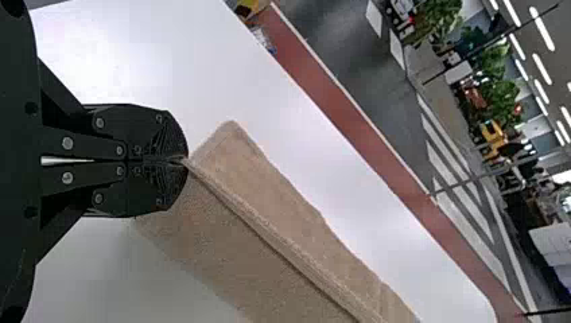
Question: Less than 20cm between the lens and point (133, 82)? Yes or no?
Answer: no

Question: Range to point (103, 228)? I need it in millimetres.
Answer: Roughly 267mm.

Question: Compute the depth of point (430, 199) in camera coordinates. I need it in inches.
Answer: 143.5in, roughly.

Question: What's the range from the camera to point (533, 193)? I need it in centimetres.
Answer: About 751.5cm.

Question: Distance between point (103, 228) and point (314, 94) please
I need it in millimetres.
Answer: They're about 2459mm apart.

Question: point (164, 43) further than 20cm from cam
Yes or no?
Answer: yes

